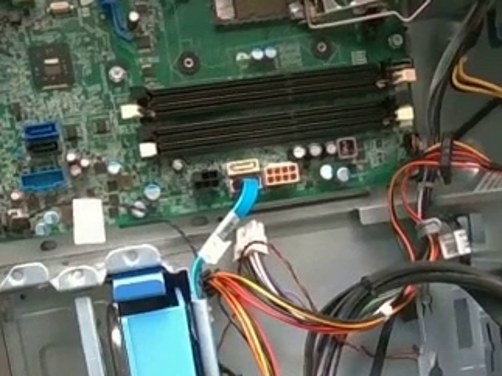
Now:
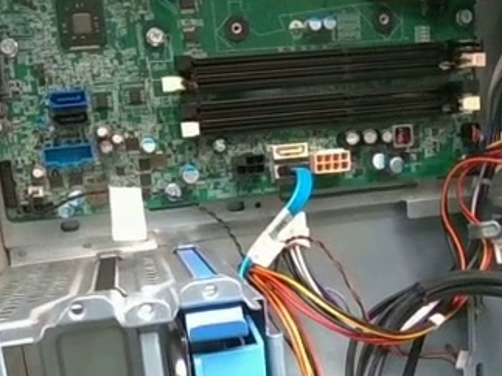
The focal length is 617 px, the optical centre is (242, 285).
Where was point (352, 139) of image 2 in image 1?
[298, 152]
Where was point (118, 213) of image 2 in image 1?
[80, 220]
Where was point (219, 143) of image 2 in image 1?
[177, 162]
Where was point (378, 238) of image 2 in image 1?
[338, 247]
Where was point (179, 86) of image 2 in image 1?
[136, 113]
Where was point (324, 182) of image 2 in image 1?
[278, 194]
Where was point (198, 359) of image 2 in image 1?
[125, 318]
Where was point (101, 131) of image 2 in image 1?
[70, 156]
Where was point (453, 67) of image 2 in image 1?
[387, 84]
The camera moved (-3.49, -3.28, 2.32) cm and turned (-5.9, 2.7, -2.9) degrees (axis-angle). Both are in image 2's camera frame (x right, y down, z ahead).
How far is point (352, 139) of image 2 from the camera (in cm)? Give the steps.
In image 1: (298, 152)
Lens distortion: small
Corrected for the turn = (298, 152) rotated by (5.9, -2.7, 2.9) degrees = (278, 87)
Disparity in x = 278 - 352 = -74 px
Pixels from centre = 278 - 242 = 36 px
Depth = (focal length × move right - pixels from centre × move ahead) / disparity = (617 × (-3.49) - 36 × 2.32) / (-74) = (-2153.33 - 83.52) / (-74) = -2236.85 / (-74) = 30.2 cm
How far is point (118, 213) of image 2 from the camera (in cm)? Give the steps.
In image 1: (80, 220)
Lens distortion: small
Corrected for the turn = (80, 220) rotated by (5.9, -2.7, 2.9) degrees = (51, 144)
Disparity in y = 144 - 213 = -69 px
Pixels from centre = 144 - 285 = -141 px
Depth = (focal length × move down - pixels from centre × move ahead) / disparity = (617 × (-3.28) - (-141) × 2.32) / (-69) = (-2023.76 - (-327.12)) / (-69) = -1696.64 / (-69) = 24.6 cm
